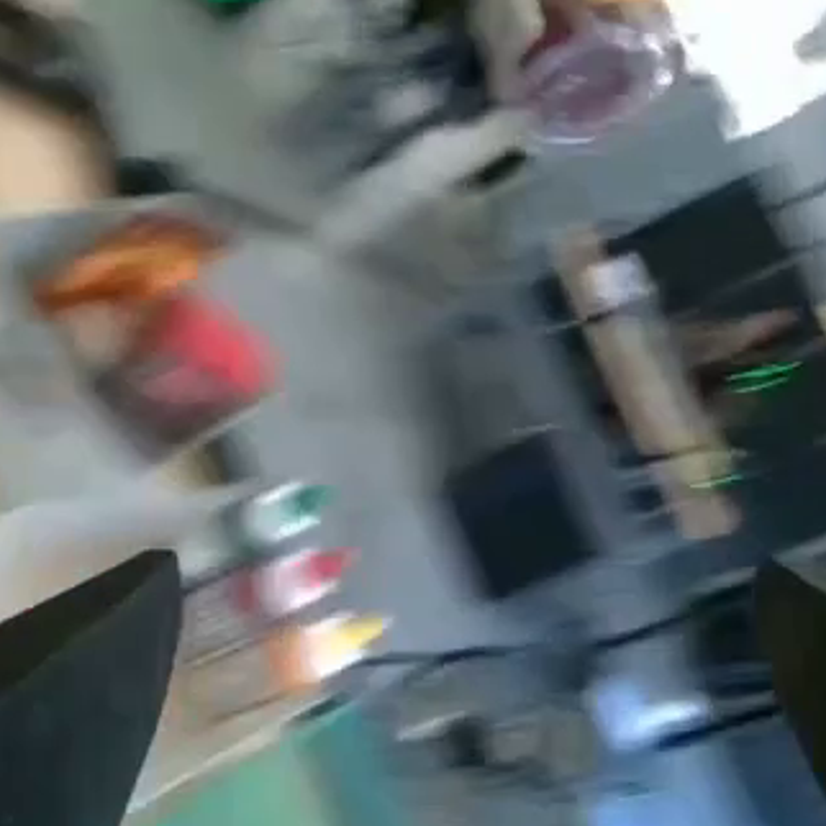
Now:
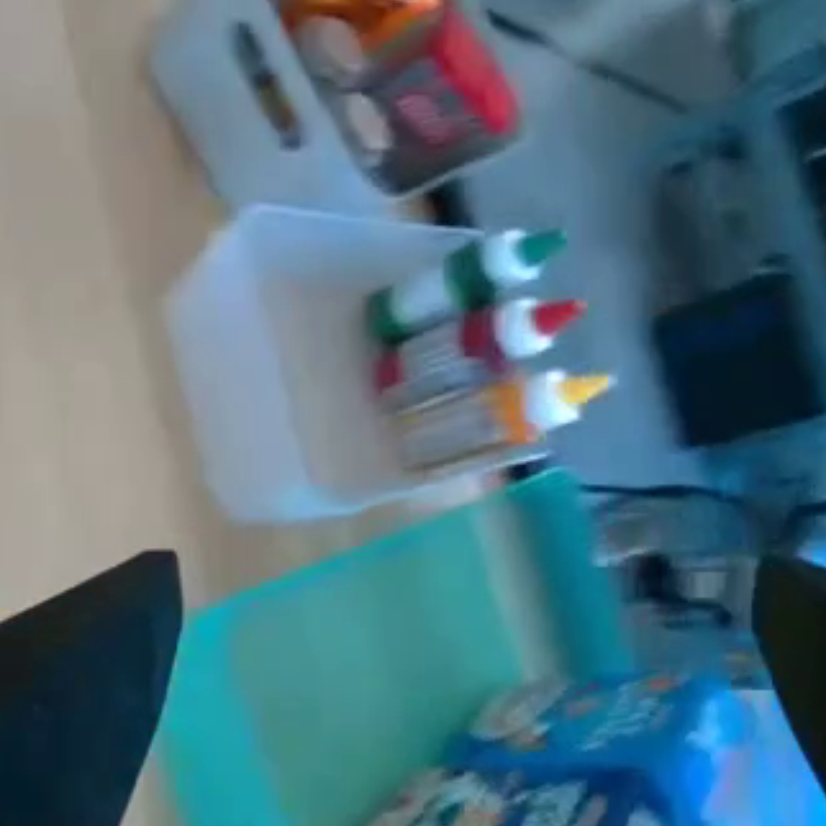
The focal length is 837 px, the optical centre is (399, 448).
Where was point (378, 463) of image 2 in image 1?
[164, 728]
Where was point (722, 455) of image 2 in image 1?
[513, 606]
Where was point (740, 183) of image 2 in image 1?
[499, 354]
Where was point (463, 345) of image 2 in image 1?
[241, 600]
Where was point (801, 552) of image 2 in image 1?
[596, 692]
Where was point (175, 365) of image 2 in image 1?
out of view
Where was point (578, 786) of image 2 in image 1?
out of view
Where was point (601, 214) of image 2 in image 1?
[377, 390]
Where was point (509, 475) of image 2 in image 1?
[301, 714]
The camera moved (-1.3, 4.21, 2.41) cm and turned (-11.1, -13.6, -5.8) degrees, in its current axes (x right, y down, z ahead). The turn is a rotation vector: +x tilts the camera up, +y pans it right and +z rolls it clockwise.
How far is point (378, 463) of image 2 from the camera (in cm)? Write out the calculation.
In image 1: (164, 728)
Lens distortion: small
With the camera's turn undone = (164, 728) rotated by (11.1, 13.6, 5.8) degrees = (357, 536)
Shift in y = 536 − 463 = 73 px
Pixels from centre = 536 − 448 = 88 px
Depth = (focal length × move down − pixels from centre × move ahead) / shift = (837 × 4.21 − 88 × 2.41) / 73 = (3523.77 − 212.08) / 73 = 3311.69 / 73 = 45.4 cm
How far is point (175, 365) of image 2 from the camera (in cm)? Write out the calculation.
In image 1: out of view, so can't triangulate
Depth ≈ 36.1 cm
